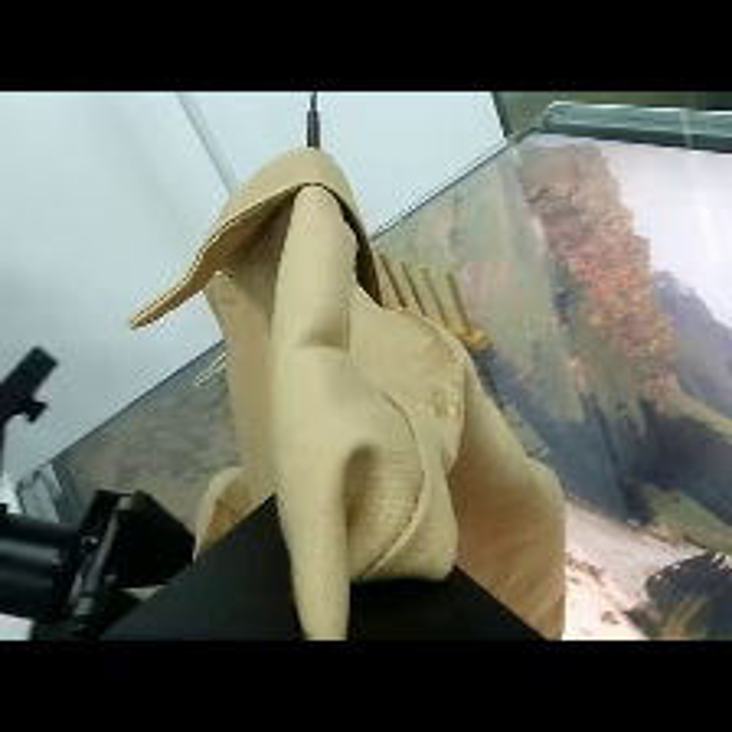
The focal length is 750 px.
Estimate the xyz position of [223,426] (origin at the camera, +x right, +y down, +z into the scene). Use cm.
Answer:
(-11.6, 2.8, 93.2)

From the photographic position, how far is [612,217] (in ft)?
2.925

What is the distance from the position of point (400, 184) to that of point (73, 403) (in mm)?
584

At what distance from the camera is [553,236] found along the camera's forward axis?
912 mm

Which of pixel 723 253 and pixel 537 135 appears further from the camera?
pixel 537 135

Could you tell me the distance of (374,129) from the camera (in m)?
1.076

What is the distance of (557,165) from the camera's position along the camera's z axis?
3.446 feet

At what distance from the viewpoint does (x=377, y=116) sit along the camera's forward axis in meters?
1.071

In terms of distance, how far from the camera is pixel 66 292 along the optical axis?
1029 millimetres

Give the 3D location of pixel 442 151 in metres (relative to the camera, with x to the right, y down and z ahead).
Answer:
(0.190, -0.381, 1.129)

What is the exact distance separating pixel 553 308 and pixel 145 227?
55.9 cm

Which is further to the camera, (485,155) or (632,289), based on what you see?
(485,155)

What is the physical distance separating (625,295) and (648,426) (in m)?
0.193

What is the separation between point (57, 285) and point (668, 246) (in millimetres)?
762

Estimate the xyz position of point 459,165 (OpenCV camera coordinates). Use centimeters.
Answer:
(21.8, -36.7, 114.9)

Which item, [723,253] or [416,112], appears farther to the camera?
[416,112]

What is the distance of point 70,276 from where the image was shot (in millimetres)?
1021

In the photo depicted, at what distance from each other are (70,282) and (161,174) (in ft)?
0.633

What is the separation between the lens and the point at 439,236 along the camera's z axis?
103.4cm

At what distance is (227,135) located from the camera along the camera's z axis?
1.006 metres

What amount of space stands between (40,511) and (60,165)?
17.50 inches
